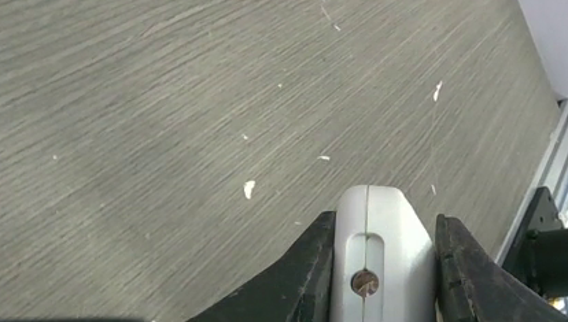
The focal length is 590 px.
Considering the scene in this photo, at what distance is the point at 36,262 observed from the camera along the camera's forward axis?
236 millimetres

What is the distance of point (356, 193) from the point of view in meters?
0.122

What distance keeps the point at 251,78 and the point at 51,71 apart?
107mm

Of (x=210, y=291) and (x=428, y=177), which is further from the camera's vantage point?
(x=428, y=177)

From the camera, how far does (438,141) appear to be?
1.524 ft

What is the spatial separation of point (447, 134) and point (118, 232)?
30.3cm

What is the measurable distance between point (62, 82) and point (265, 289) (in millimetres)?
190

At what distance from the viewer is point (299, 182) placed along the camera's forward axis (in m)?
0.342

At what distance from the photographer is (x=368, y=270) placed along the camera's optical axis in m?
0.110

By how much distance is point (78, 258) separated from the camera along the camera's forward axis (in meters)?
0.247

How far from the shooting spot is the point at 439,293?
0.109 meters

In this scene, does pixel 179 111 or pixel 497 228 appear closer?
pixel 179 111

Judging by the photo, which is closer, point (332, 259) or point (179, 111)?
point (332, 259)

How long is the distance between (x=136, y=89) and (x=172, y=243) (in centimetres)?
7.0

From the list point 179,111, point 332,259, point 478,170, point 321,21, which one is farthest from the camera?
point 478,170

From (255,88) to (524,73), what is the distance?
0.429m

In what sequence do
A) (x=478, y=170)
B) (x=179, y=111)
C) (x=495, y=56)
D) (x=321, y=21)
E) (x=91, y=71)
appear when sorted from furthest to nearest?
(x=495, y=56) → (x=478, y=170) → (x=321, y=21) → (x=179, y=111) → (x=91, y=71)

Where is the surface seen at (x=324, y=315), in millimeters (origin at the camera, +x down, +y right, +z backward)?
(27, 7, -104)

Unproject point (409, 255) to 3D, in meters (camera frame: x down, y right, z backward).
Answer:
(0.018, 0.024, -0.111)

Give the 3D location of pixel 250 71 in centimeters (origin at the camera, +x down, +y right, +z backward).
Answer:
(-4.9, -1.7, -33.4)

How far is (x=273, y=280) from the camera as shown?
9.9 cm

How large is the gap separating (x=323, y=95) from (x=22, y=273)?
0.201m

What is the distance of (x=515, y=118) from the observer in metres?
0.592
